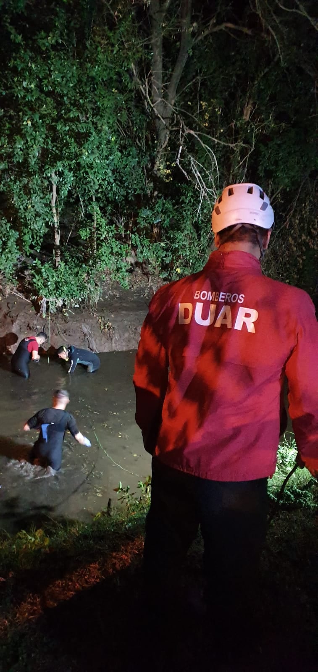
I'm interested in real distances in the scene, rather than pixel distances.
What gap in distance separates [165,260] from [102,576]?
945cm

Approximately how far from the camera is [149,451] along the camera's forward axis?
2094 mm

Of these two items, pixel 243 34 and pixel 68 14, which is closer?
pixel 68 14

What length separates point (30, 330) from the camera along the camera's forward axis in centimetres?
934

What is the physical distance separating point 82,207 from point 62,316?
2.58 meters

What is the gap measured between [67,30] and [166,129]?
131 inches

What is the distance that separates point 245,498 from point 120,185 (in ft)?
31.4

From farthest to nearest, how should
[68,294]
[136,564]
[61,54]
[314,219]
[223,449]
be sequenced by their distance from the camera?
[314,219], [68,294], [61,54], [136,564], [223,449]

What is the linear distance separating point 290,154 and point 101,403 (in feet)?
26.7

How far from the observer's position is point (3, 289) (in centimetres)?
965

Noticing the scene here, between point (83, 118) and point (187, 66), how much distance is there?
3.59 meters

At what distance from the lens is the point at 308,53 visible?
9.72 meters

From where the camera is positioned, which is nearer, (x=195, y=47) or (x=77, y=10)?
(x=77, y=10)

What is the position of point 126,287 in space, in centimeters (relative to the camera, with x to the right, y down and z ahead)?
(-86, -128, 1103)

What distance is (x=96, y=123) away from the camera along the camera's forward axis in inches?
329

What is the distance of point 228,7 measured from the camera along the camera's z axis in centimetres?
939

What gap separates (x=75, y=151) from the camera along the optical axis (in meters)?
8.37

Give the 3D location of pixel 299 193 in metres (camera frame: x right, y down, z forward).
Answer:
(4.10, -4.15, 12.20)

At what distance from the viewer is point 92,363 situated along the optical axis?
851cm

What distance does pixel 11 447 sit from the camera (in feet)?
19.4

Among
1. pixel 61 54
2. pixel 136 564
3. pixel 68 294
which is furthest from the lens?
pixel 68 294

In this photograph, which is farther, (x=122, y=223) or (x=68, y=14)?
(x=122, y=223)

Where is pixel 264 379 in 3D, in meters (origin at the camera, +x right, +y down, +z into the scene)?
(0.42, 0.18, 1.69)
